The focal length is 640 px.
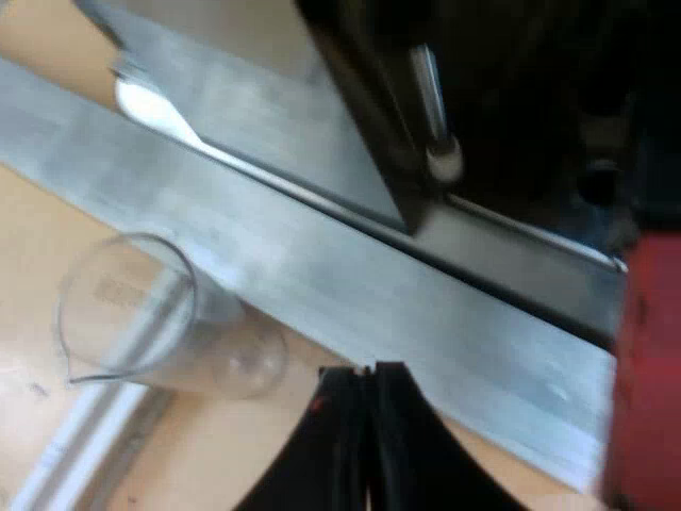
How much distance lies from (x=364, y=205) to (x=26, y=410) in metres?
0.22

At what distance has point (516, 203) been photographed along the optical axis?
0.861 ft

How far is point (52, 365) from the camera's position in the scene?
352mm

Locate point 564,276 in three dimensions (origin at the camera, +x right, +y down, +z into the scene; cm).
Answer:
(8.4, 0.2, 25.2)

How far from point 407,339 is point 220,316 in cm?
7.9

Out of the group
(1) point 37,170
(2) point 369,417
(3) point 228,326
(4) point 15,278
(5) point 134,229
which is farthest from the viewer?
(4) point 15,278

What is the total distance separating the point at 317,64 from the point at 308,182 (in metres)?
0.11

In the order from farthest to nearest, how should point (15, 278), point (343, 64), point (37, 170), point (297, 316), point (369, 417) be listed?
point (15, 278) → point (37, 170) → point (297, 316) → point (343, 64) → point (369, 417)

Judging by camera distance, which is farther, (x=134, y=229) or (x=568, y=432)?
(x=134, y=229)

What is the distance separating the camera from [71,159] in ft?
1.10

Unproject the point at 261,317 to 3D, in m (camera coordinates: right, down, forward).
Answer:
(-0.038, 0.020, 0.278)

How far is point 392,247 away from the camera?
0.28m

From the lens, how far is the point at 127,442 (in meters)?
0.31

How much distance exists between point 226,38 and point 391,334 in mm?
128

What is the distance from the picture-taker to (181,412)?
0.33 meters

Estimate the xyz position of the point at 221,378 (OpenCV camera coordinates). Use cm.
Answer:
(-4.9, 4.1, 24.8)

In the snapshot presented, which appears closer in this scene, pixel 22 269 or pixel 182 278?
pixel 182 278

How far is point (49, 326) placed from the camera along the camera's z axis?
1.184 feet

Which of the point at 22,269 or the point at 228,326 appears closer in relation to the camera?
the point at 228,326

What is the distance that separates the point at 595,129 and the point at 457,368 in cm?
11.4

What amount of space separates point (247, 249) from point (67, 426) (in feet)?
0.42

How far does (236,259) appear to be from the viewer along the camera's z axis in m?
0.29

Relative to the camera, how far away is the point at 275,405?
0.32 meters
